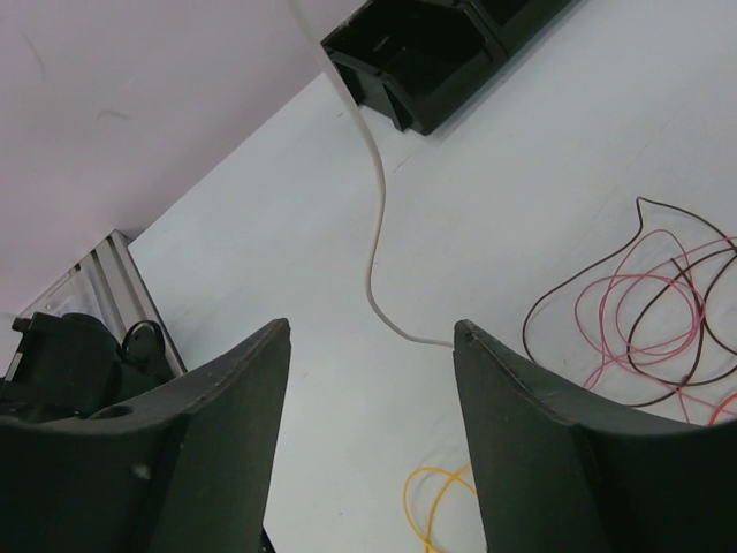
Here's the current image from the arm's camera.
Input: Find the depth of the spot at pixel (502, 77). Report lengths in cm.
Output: The spot at pixel (502, 77) sits about 49.5 cm away.
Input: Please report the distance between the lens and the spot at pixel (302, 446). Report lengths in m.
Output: Somewhere near 0.371 m.
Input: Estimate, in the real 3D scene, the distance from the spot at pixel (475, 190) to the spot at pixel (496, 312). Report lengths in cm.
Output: Roughly 13.1 cm.
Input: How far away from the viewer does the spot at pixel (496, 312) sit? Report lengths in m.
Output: 0.364 m or so.
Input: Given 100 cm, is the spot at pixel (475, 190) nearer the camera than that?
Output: yes
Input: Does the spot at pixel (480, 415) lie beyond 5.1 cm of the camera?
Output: yes
